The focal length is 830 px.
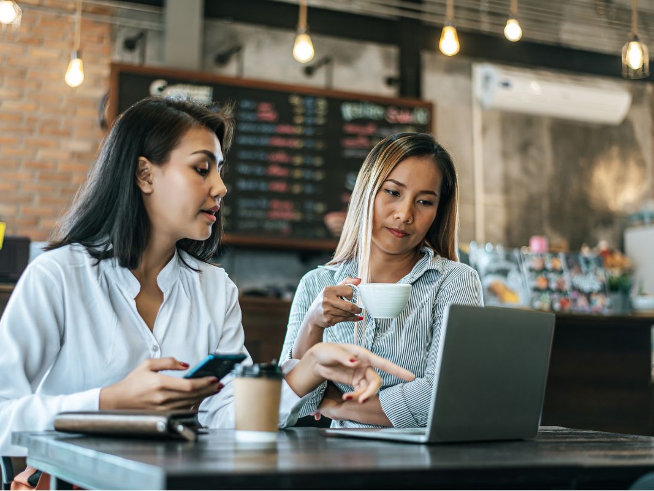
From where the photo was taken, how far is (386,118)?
599 cm

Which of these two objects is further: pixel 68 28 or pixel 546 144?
pixel 546 144

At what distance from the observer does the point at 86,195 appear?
5.98 ft

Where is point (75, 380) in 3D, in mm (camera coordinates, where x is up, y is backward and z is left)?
(-273, -1662, 510)

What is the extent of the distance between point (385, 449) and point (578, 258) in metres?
4.96

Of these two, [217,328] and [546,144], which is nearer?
[217,328]

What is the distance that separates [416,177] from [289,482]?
1.35 metres

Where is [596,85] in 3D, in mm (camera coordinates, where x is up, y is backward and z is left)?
(1412, -7299, -2375)

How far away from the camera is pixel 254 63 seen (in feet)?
20.3

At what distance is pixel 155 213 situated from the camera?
181cm

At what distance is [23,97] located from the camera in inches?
223

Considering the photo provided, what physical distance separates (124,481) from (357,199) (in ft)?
4.56

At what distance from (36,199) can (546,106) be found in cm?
405

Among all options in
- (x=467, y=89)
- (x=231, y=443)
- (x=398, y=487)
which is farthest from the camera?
(x=467, y=89)

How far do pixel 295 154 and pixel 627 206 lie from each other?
3.21 meters

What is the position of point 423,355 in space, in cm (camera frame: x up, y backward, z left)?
(-28, -210, -24)

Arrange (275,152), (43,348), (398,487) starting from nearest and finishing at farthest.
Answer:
(398,487) → (43,348) → (275,152)

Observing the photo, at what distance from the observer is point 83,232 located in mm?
1790

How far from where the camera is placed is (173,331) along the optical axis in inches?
70.8

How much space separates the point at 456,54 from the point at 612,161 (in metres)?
1.73

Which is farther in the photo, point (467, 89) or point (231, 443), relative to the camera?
point (467, 89)

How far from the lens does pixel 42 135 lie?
5.68 m

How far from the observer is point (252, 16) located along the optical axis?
611cm
